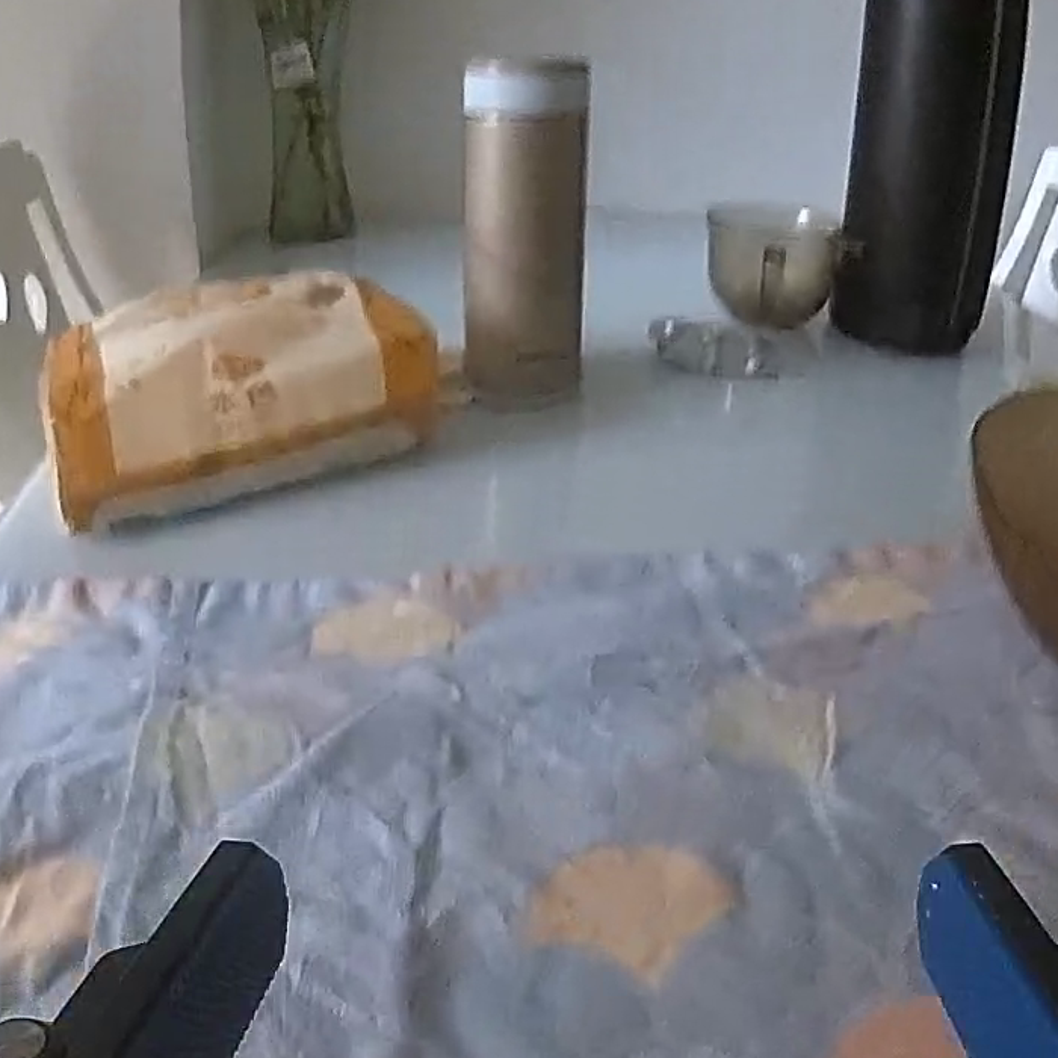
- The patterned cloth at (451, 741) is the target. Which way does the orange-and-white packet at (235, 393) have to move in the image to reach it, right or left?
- right
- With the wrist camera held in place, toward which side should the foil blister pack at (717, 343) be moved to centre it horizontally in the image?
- left
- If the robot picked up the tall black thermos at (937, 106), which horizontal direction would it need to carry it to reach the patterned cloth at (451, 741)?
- left
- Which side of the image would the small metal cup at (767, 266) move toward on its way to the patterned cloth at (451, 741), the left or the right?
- left
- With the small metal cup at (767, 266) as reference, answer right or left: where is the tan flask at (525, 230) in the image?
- left
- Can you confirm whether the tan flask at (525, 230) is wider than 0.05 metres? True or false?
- true
